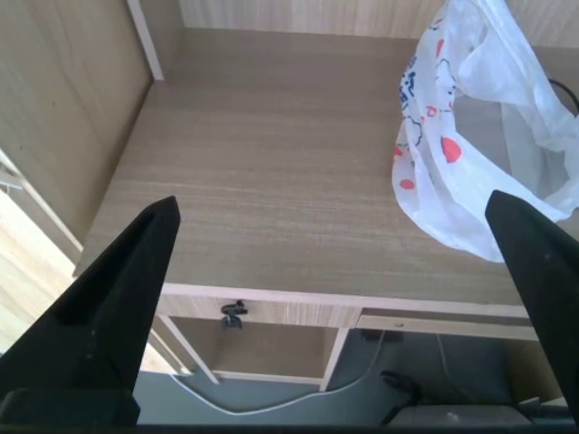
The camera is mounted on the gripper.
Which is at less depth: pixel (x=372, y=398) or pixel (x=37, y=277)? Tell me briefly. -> pixel (x=37, y=277)
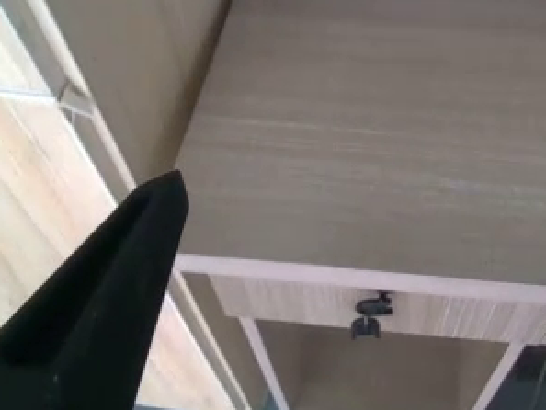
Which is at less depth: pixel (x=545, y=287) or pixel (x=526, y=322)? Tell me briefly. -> pixel (x=545, y=287)
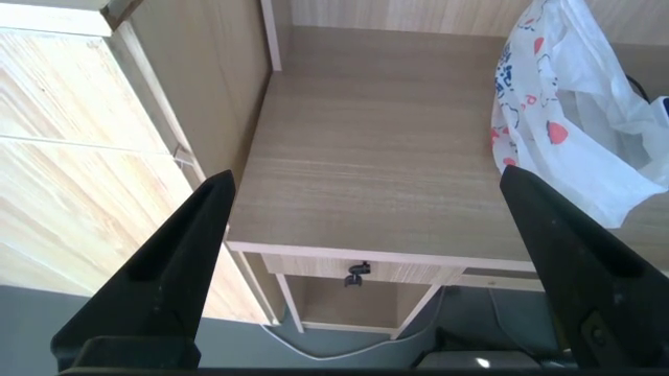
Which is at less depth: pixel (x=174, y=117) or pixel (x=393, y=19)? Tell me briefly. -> pixel (x=174, y=117)
